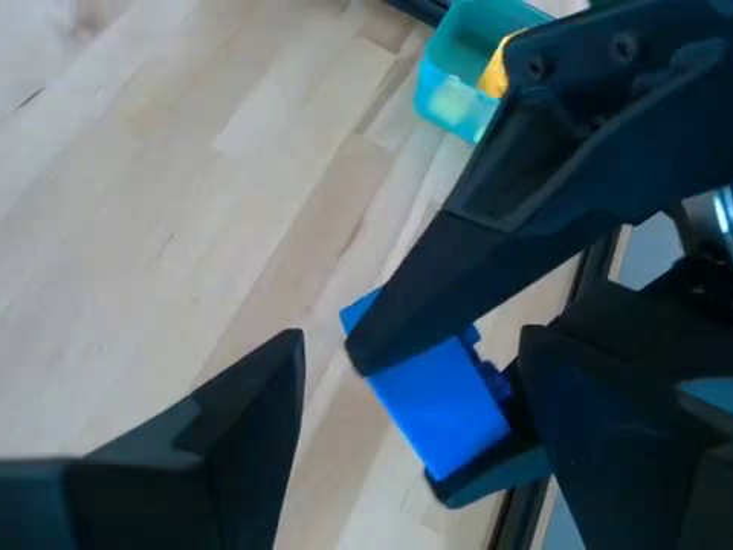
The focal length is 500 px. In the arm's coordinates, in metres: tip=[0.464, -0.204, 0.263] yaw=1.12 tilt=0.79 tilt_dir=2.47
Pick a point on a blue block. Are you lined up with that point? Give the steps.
Blue block: at (435, 396)
Spot straight below the gripper: (409, 358)
Gap right in the image ≈ 0.003 m
Gap up in the image ≈ -0.010 m
Image right, in the arm's axes = (cos(yaw), sin(yaw)) = (cos(1.12), sin(1.12)) = (0.436, 0.900)
Image up, in the arm's axes = (-sin(yaw), cos(yaw)) = (-0.900, 0.436)
Move = gap right · image right + gap up · image up = 0.003 · (0.436, 0.900) + (-0.010) · (-0.900, 0.436) = (0.010, -0.002) m
Goal = tip + move = (0.464, -0.204) + (0.010, -0.002) = (0.474, -0.206) m
Distance to move = √(0.010² + (-0.002)²) = 0.010 m
Lined up (within 0.02 m)? 0.010 < 0.02, so yes
